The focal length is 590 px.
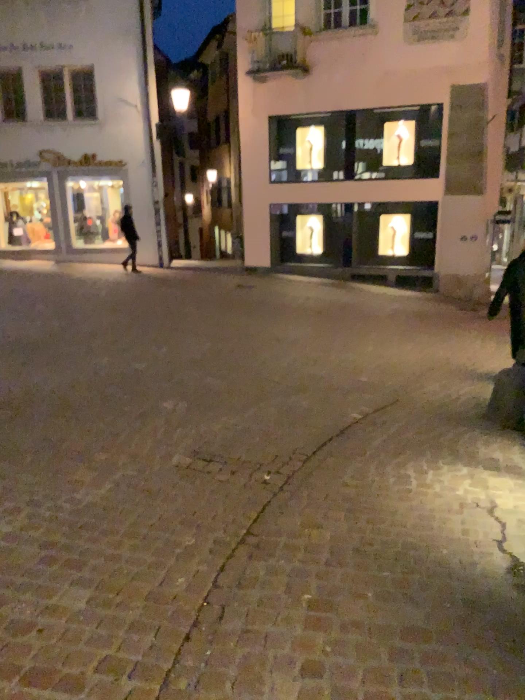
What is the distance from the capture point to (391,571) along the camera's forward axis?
2.32 meters

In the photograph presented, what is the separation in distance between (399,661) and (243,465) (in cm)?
178

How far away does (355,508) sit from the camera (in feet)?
9.55

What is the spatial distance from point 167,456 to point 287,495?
2.72 feet

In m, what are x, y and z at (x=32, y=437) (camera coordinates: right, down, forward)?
(-1.44, 0.60, 3.69)

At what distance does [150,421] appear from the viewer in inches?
162

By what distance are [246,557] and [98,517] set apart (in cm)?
75

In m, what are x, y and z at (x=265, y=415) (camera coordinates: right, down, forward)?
(0.03, 0.55, 4.43)

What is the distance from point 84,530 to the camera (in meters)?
2.58

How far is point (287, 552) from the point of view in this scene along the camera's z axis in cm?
248

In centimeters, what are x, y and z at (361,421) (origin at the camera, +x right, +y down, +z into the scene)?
(75, 59, 443)

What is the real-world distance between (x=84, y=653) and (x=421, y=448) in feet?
8.41

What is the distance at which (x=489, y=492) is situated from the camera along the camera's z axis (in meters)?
3.10

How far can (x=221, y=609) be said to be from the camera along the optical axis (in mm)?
2090

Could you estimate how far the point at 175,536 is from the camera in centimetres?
259

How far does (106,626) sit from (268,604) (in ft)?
1.85

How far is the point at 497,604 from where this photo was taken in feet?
6.90
